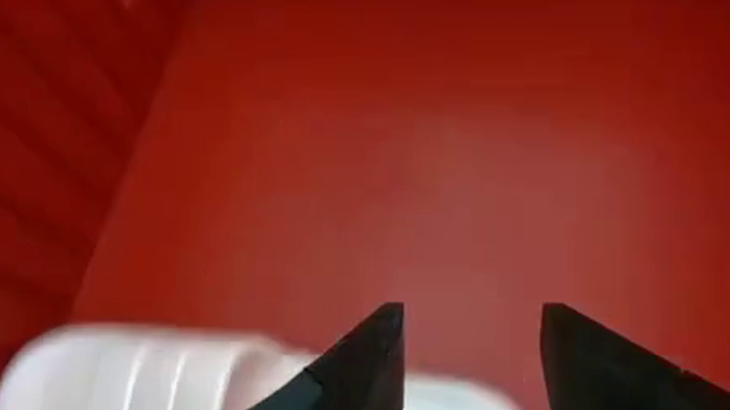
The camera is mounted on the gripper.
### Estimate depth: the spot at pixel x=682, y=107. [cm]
33.2 centimeters

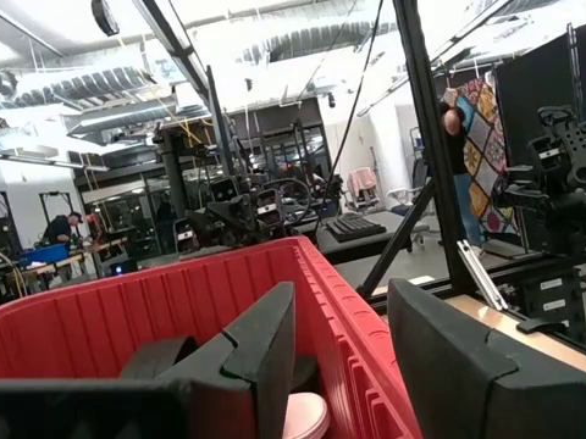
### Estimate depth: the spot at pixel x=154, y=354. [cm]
55.0 centimeters

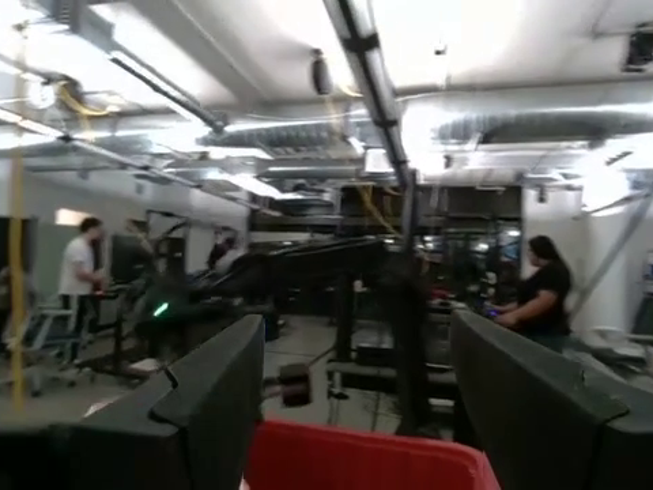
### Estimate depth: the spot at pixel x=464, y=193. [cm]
538.4 centimeters

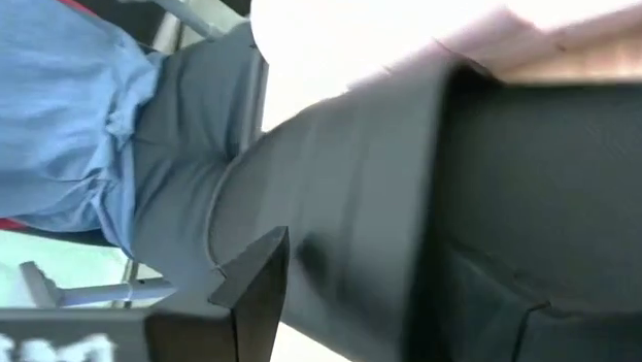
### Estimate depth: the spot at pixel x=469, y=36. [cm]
11.1 centimeters

